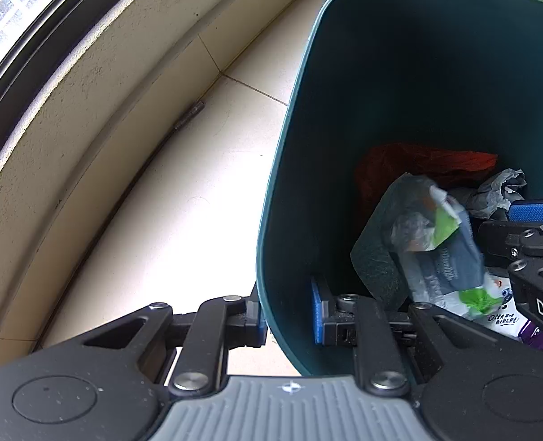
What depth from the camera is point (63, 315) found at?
0.440 m

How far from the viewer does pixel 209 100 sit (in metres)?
0.477

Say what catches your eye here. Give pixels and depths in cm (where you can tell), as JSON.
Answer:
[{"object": "grey crumpled bag", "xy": [496, 190]}, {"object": "dark teal trash bin", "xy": [293, 172]}, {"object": "low beige wall", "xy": [82, 91], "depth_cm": 34.2}, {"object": "red wrapper", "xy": [423, 163]}]

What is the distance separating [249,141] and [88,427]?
1.375 feet

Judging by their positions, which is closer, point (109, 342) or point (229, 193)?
point (109, 342)

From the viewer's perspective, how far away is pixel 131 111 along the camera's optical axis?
415 millimetres

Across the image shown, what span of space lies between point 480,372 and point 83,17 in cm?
48.7

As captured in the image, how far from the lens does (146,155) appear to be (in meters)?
0.474

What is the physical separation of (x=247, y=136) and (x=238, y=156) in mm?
32

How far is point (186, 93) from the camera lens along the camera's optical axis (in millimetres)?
468

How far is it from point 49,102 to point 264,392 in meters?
0.407

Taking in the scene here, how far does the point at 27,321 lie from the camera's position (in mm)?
426

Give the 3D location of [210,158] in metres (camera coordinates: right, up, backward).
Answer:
(-0.084, 0.085, -0.447)

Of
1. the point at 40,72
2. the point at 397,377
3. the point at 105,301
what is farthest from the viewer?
the point at 105,301

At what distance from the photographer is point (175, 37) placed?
403 mm

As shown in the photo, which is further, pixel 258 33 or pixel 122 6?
pixel 258 33

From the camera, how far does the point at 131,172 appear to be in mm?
471

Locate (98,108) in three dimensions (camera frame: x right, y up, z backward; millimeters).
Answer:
(-229, 143, -373)
